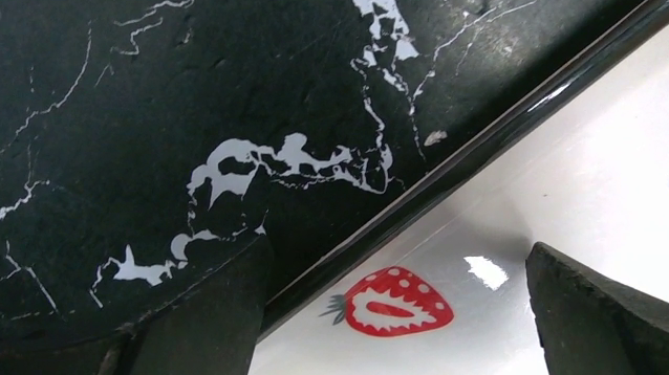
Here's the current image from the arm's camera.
TCP lateral offset to the white strawberry-print tray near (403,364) ... 0.2 cm right
